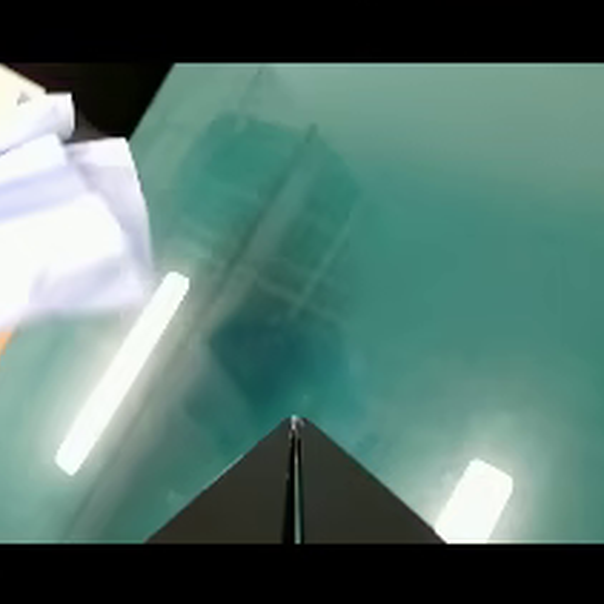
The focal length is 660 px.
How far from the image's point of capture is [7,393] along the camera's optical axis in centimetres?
84.9

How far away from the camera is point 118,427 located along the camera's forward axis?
72.6 centimetres

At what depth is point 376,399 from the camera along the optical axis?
58.2cm

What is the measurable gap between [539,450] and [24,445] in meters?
0.605

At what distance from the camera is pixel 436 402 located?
55.2cm

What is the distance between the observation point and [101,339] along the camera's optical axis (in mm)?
798

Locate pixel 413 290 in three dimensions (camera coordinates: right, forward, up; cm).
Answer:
(10.1, 60.4, 1.0)

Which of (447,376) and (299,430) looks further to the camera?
(447,376)

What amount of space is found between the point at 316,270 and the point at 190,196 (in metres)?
0.230

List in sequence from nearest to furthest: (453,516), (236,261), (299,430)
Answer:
(299,430), (453,516), (236,261)

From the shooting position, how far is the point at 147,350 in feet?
2.461

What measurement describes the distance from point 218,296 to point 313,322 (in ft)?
0.431

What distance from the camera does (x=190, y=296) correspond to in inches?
29.48

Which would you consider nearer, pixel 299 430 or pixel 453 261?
pixel 299 430

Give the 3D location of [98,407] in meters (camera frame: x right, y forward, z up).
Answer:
(-0.239, 0.754, -0.125)

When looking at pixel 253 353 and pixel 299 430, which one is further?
pixel 253 353

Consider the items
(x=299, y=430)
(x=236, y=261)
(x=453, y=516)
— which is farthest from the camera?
(x=236, y=261)

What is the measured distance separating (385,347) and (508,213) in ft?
0.512

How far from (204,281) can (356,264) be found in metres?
0.192

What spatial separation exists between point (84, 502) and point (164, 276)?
276 mm

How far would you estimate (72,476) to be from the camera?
2.400 feet

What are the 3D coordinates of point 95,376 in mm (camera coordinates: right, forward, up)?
(-249, 777, -90)

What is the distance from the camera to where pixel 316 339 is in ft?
2.096
